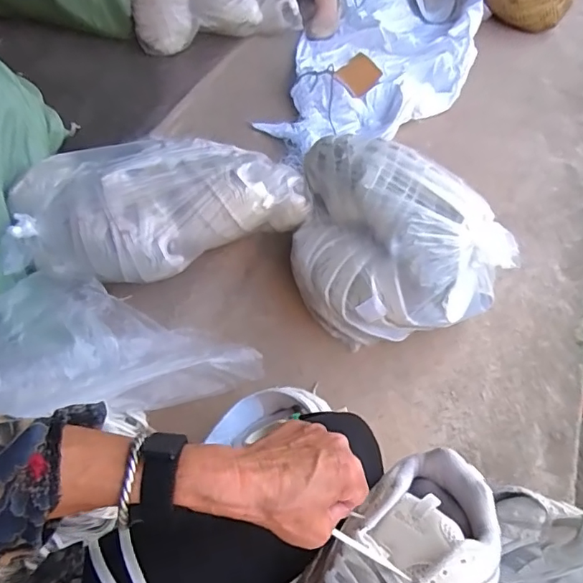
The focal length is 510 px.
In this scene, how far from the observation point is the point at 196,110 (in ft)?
4.81

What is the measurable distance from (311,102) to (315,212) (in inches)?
20.26

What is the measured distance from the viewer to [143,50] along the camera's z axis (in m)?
1.63

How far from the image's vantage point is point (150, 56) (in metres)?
1.64

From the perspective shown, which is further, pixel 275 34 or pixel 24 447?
pixel 275 34

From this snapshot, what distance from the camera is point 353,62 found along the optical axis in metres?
1.58

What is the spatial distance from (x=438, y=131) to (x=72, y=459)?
4.355ft

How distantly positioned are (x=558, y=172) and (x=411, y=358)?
723mm

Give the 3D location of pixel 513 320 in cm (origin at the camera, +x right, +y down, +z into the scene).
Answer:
(43.9, 6.1, 102.1)

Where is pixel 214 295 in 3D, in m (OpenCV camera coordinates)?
(-0.149, 0.009, 0.988)

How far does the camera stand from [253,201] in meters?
0.91

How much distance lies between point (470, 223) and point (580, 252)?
0.45 meters

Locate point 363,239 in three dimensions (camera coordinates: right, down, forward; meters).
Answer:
(0.123, -0.087, 0.883)

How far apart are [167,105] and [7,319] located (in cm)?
94.0

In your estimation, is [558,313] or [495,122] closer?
[558,313]

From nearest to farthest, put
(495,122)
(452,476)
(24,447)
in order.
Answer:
(24,447) < (452,476) < (495,122)

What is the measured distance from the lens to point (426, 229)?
0.83 meters

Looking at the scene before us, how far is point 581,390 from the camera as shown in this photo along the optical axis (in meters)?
0.93

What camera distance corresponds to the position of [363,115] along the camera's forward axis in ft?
4.48

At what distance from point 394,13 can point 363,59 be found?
34.8 cm

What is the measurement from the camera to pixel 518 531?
2.238 ft

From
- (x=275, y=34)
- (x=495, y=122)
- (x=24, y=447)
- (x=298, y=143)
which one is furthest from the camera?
(x=275, y=34)
